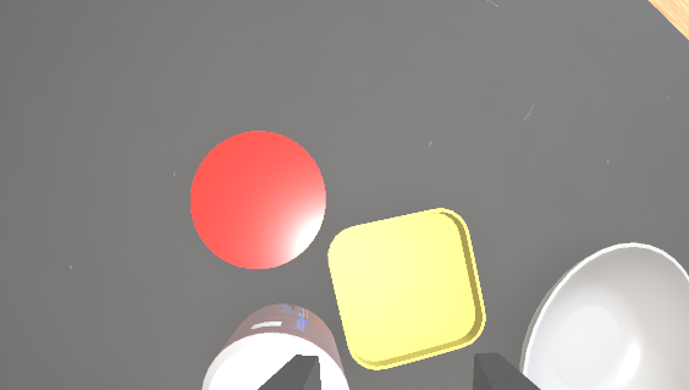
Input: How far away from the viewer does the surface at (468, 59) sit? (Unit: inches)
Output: Close to 13.6 inches.
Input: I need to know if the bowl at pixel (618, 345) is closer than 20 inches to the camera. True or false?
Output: true
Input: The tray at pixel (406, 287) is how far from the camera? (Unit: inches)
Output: The depth is 12.7 inches.
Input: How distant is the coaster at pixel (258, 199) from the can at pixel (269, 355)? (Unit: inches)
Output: roughly 5.3 inches
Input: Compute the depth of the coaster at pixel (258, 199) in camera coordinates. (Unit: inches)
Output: I'd estimate 12.5 inches.
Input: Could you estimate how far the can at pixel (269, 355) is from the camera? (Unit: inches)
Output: It's 8.1 inches away.
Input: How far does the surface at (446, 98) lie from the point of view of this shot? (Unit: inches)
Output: 13.4 inches or so.
